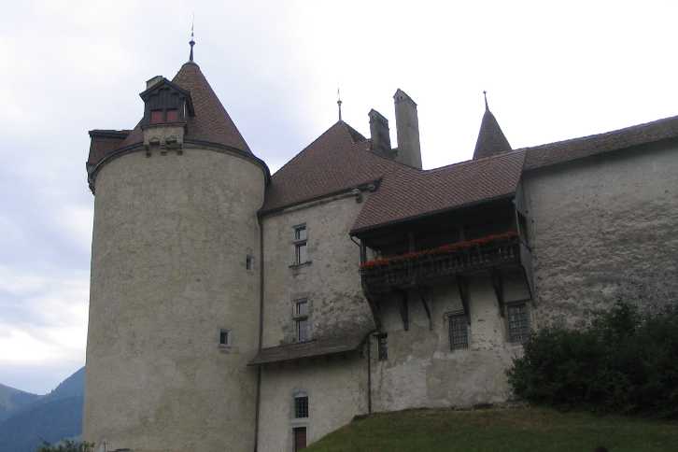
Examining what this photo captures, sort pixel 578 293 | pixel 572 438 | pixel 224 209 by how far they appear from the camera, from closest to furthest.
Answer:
pixel 572 438
pixel 578 293
pixel 224 209

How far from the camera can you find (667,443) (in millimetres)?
19406

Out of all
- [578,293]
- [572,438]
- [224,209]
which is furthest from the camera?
[224,209]

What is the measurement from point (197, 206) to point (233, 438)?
9.19 meters

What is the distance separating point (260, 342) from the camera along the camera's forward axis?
31547mm

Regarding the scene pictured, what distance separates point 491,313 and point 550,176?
534 centimetres

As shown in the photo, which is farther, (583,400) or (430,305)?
(430,305)

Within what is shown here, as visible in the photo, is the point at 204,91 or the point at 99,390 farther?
the point at 204,91

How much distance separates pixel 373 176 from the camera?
103ft

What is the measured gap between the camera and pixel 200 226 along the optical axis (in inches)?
1217

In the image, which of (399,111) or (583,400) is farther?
(399,111)

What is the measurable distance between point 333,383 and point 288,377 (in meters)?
2.22

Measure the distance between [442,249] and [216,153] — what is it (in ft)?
36.6

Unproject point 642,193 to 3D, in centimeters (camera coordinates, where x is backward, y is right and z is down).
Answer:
(-2544, 1004, -106)

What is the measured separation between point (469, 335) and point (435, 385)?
2.06m

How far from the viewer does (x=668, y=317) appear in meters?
22.8

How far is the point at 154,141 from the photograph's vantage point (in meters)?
31.4

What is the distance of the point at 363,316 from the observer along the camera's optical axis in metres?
29.2

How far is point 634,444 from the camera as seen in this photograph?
19672mm

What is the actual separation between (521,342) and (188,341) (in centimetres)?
1230

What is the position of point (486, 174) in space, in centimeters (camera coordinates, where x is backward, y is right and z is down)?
(-2741, 524, -185)

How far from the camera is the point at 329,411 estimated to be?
2836cm

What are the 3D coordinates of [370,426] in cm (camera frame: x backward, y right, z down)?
(-2553, 104, 664)
